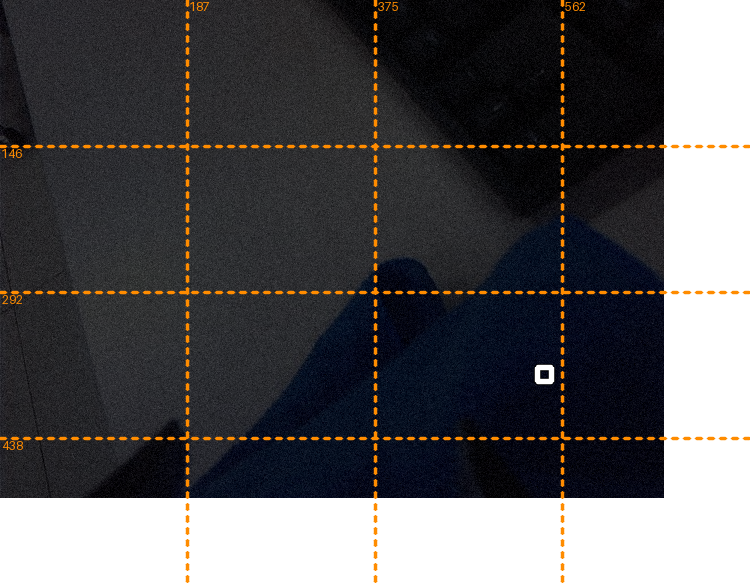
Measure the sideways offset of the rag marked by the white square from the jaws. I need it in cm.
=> 5 cm to the right
